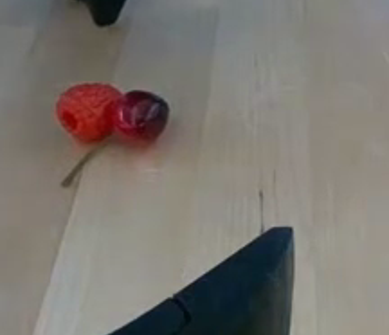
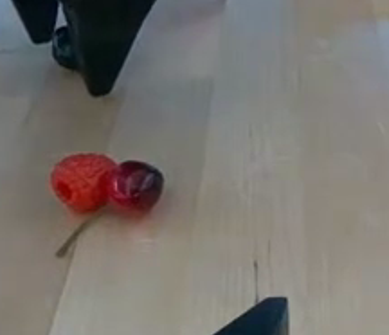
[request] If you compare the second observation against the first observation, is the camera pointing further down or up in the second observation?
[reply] up
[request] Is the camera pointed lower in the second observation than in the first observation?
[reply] no
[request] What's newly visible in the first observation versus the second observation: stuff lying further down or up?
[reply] down
